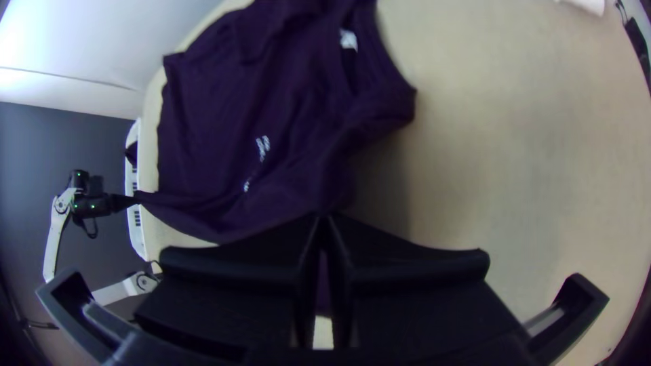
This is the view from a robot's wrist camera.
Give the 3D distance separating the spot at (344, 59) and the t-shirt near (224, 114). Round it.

22 cm

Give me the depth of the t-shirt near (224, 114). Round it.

34 cm

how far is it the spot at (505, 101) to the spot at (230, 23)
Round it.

42 cm

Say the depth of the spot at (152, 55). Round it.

69 cm

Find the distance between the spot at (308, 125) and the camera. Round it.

24 cm

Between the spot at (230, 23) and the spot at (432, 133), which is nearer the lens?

The spot at (432, 133)

